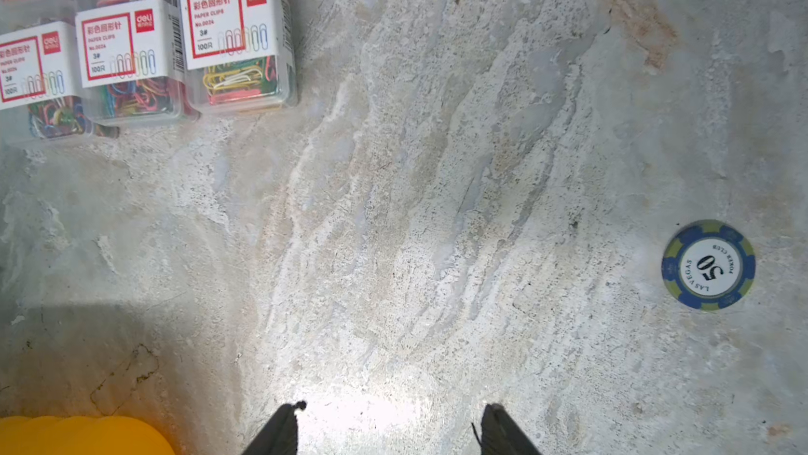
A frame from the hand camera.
Q: lateral offset of the blue poker chip at (709, 259) from the end effector's fingertips. [inches] A rough figure will do. Reply in plain English.
=> About 6 inches right.
Would the hand remain short of the blue poker chip at (709, 259) following a 2 inches forward move along its axis? Return a boolean.
=> True
